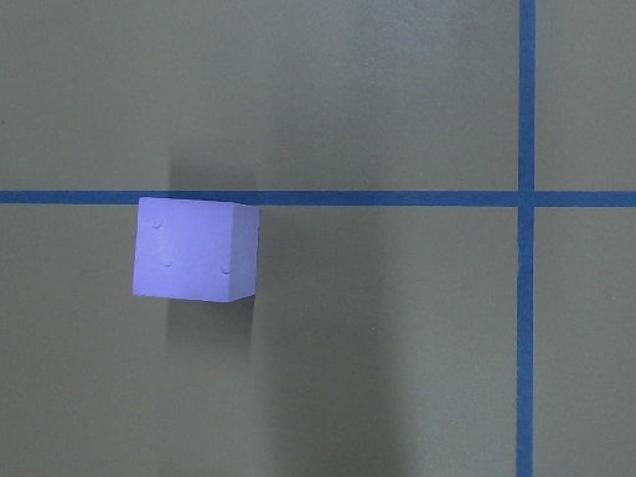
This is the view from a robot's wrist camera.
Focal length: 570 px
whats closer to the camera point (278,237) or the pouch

pouch not found

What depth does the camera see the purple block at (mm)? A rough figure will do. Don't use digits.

three hundred forty-seven millimetres

